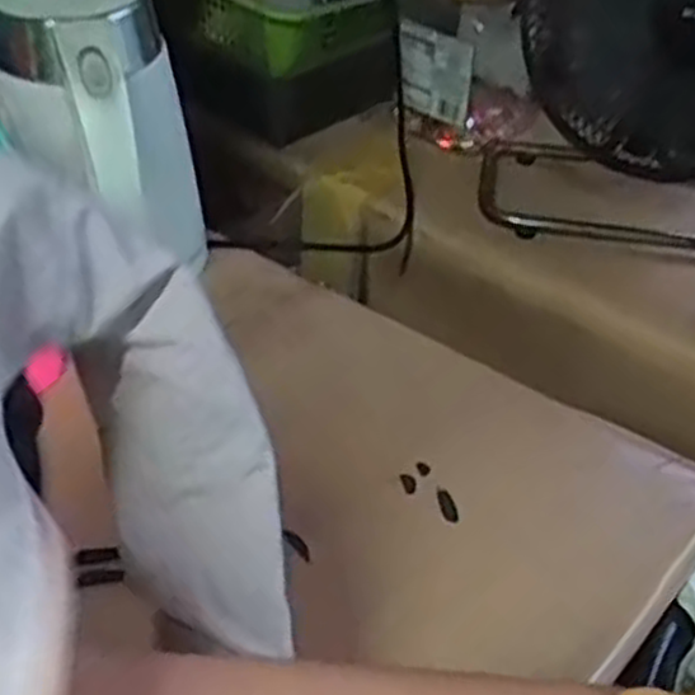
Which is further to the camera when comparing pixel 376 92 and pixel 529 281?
pixel 376 92

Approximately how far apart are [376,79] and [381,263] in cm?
20.0

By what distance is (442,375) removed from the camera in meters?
0.69

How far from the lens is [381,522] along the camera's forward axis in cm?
60.5

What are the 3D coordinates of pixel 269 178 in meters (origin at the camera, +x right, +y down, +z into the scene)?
(-0.082, -0.176, 1.045)

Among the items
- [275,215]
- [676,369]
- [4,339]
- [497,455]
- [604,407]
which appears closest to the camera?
[4,339]

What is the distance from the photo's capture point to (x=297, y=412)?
0.66 m

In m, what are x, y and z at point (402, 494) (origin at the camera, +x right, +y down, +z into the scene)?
(0.035, 0.096, 0.614)

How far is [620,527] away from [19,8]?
52.5 cm

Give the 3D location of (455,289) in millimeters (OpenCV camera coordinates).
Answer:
(102, -53, 915)

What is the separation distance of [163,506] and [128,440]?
0.03 metres

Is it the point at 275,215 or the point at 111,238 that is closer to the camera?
the point at 111,238

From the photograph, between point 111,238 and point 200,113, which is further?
point 200,113

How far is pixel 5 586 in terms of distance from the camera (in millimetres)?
199

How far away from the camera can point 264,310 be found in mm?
761

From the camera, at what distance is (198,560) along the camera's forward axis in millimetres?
316

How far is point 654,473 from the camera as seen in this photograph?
643mm

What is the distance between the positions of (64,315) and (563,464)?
44.3cm

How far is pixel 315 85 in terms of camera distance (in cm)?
98.1

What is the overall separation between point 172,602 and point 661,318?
0.60 meters

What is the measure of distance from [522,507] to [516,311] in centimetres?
30.1

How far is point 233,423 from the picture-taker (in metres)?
0.31

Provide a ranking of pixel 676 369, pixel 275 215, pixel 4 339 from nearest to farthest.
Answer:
pixel 4 339
pixel 676 369
pixel 275 215
